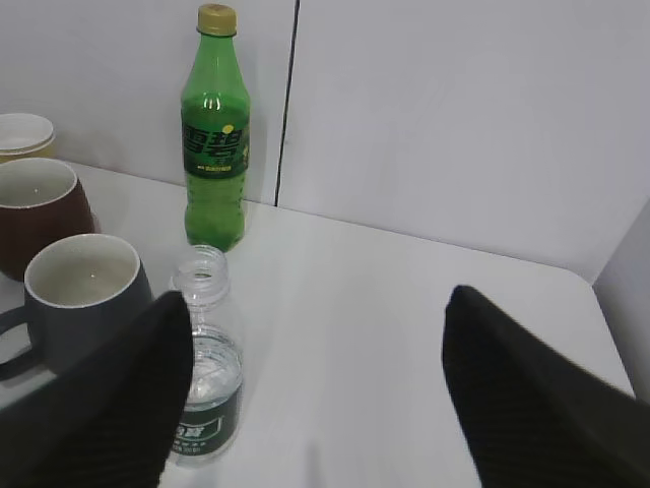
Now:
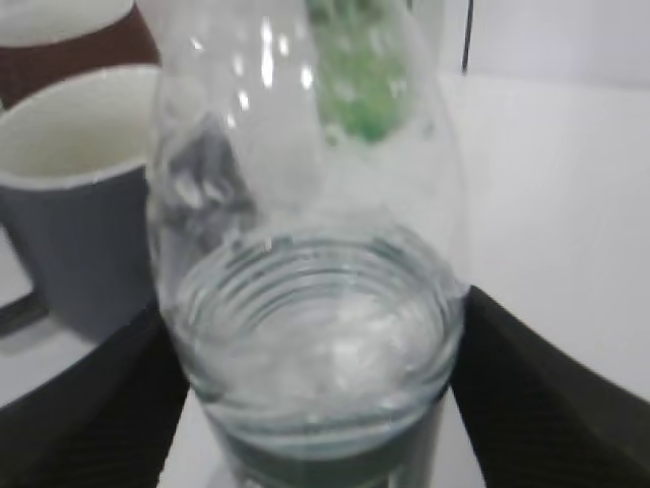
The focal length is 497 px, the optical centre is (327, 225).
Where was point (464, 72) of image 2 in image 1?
[276, 207]
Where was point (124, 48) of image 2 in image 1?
[71, 208]
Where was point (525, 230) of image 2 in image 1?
[288, 319]
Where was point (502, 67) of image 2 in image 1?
[295, 209]
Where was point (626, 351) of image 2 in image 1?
[318, 376]
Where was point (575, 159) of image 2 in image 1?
[319, 279]
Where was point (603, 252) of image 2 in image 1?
[320, 331]
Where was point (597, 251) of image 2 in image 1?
[317, 330]
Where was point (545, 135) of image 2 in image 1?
[308, 262]
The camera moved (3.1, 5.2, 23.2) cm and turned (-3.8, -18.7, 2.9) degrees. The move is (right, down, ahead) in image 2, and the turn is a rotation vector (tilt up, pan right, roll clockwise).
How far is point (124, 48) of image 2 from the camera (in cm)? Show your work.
In image 1: (71, 208)
Lens distortion: small
Without the rotation = (71, 208) rotated by (3.8, 18.7, -2.9) degrees = (250, 186)
Shift in y = 186 - 48 = 138 px
Pixels from centre = 186 - 225 = -39 px
Depth = (focal length * move down - pixels from centre * move ahead) / shift = (497 * 5.2 - (-39) * 23.2) / 138 = (2584.4 - (-904.8)) / 138 = 3489.2 / 138 = 25.3 cm
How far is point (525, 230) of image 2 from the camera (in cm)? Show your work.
In image 1: (288, 319)
Lens distortion: small
Without the rotation = (288, 319) rotated by (3.8, 18.7, -2.9) degrees = (457, 285)
Shift in x = 457 - 525 = -68 px
Pixels from centre = 457 - 327 = 130 px
Depth = (focal length * move right - pixels from centre * move ahead) / shift = (497 * 3.1 - 130 * 23.2) / (-68) = (1540.7 - 3016) / (-68) = -1475.3 / (-68) = 21.7 cm
